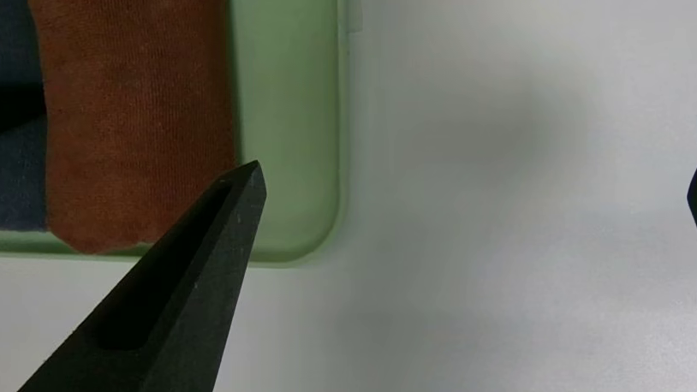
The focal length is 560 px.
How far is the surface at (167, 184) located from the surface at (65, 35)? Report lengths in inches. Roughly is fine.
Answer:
Approximately 3 in.
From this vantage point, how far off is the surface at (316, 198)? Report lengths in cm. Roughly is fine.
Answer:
Approximately 27 cm.
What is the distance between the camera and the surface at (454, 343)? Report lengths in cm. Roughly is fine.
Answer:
Approximately 25 cm.
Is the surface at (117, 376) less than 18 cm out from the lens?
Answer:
Yep.
